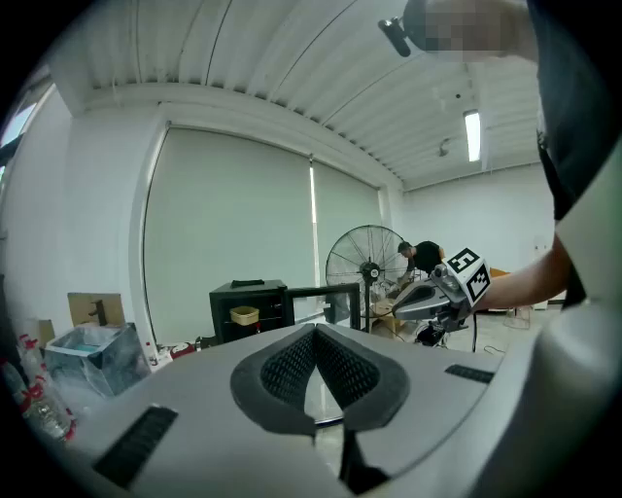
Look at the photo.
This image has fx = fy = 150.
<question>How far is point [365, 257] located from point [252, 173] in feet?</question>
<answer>5.1 ft</answer>
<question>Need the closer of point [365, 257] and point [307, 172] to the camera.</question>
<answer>point [365, 257]</answer>
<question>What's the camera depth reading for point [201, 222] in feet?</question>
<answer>3.9 ft</answer>
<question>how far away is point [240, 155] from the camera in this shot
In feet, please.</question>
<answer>4.7 ft</answer>
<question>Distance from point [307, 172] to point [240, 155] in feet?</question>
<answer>3.1 ft</answer>
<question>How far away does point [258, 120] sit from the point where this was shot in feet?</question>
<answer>4.4 ft</answer>
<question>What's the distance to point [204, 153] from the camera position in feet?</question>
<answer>3.8 ft</answer>
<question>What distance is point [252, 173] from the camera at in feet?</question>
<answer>5.0 ft</answer>
